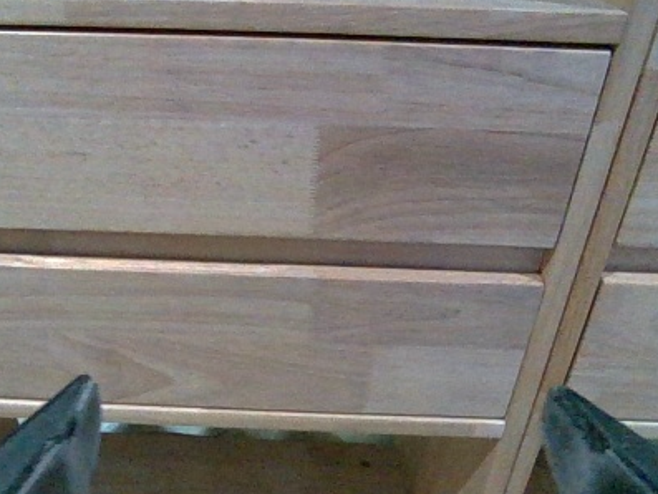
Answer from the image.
Which is more close to camera, the spot at (332, 35) or the spot at (506, 343)?
[1] the spot at (506, 343)
[2] the spot at (332, 35)
Answer: [2]
Straight-line distance, the spot at (604, 493) to the spot at (428, 25)?
[1] 690 millimeters
[2] 477 millimeters
[3] 228 millimeters
[4] 330 millimeters
Answer: [4]
What's the camera depth reading for the spot at (604, 493)?
[1] 57 millimeters
[2] 87 millimeters
Answer: [2]
